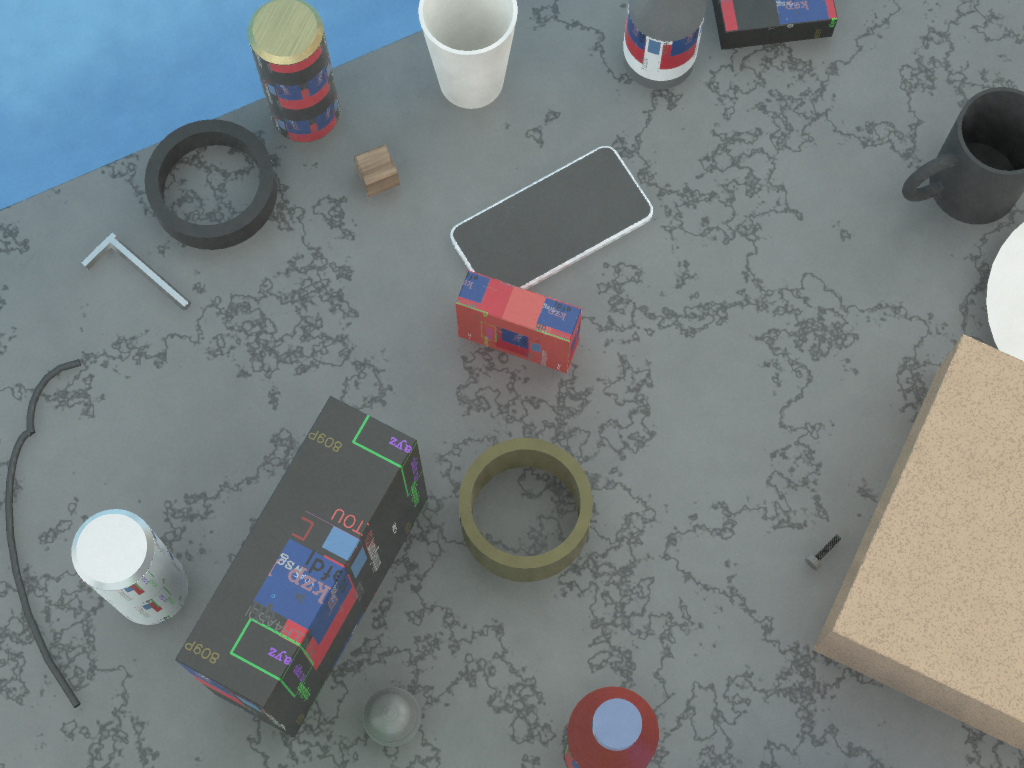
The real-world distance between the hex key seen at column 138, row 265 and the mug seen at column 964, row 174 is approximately 61 cm.
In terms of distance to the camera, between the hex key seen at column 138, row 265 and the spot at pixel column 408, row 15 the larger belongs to the spot at pixel column 408, row 15.
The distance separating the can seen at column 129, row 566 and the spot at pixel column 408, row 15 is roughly 73 cm.
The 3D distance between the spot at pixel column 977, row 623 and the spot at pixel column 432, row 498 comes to 39 cm.
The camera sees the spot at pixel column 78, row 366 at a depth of 132 cm.
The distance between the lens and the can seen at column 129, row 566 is 114 cm.
